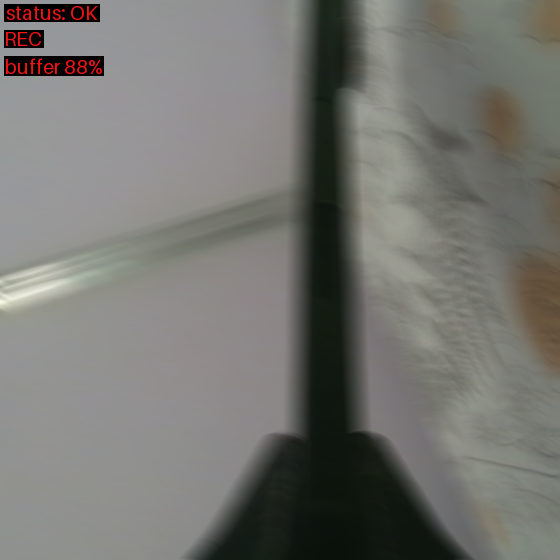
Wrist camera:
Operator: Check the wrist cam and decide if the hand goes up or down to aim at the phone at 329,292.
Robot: Up.
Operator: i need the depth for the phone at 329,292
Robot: Around 82 millimeters.
